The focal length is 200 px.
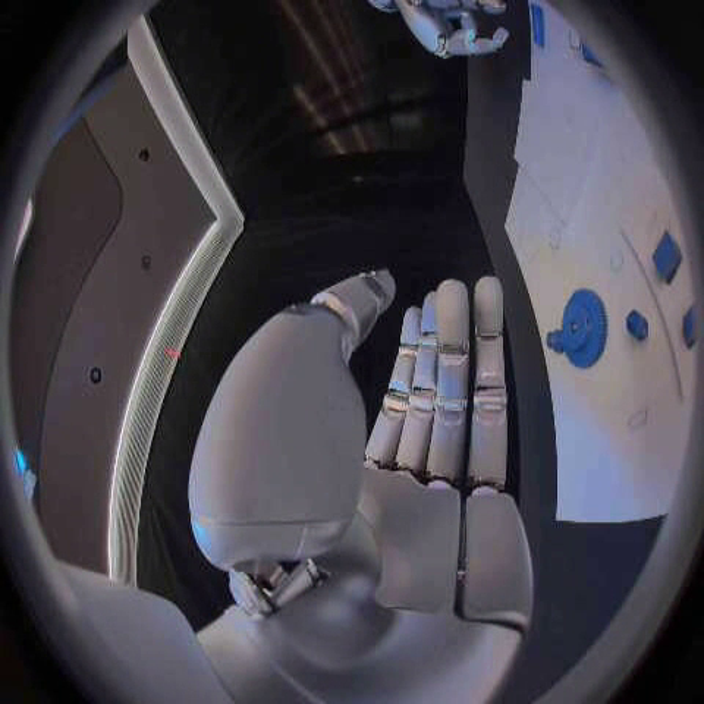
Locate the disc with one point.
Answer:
[581,321]

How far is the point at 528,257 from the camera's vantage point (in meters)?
0.234

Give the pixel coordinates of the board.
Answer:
[585, 440]
